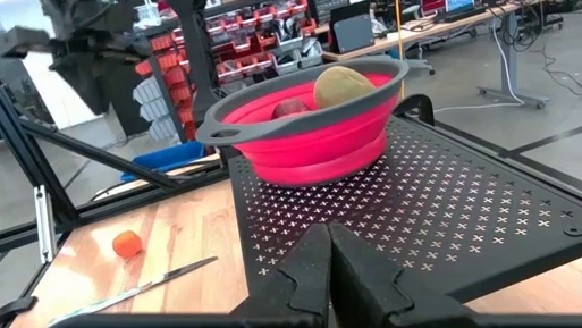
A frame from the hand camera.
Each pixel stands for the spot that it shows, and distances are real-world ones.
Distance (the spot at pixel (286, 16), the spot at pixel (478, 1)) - 4.5 feet
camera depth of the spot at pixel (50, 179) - 2.3 feet
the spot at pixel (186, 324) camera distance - 0.1 feet
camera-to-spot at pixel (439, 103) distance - 11.1 feet
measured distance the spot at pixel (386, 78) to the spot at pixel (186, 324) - 1.3 feet
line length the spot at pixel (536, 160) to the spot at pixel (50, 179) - 7.8 feet
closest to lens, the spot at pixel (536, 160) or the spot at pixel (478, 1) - the spot at pixel (536, 160)
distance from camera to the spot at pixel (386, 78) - 1.3 feet
